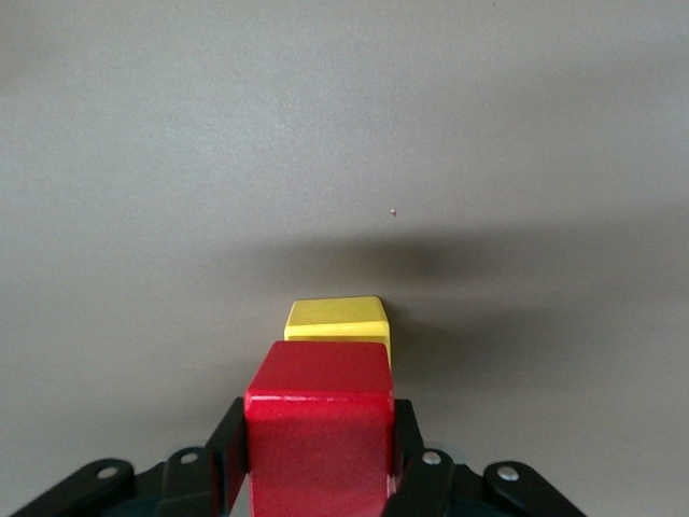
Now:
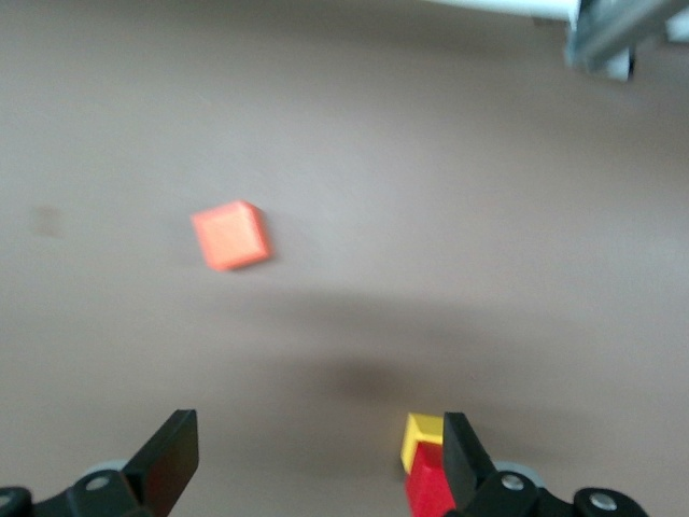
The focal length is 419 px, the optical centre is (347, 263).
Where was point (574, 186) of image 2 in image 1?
out of view
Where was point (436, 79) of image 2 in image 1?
out of view
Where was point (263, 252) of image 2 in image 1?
out of view
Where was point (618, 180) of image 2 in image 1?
out of view
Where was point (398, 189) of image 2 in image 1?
out of view
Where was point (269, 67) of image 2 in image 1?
out of view
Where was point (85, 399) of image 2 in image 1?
out of view
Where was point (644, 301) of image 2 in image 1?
out of view
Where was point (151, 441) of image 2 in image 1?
on the gripper
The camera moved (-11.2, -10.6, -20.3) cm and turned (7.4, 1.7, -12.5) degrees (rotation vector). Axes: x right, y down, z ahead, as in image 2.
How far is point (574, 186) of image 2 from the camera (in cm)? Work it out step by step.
Match in image 1: out of view, so can't triangulate
Estimated depth ~ 42.3 cm
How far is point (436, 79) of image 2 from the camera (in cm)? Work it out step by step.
Match in image 1: out of view, so can't triangulate
Estimated depth ~ 40.9 cm
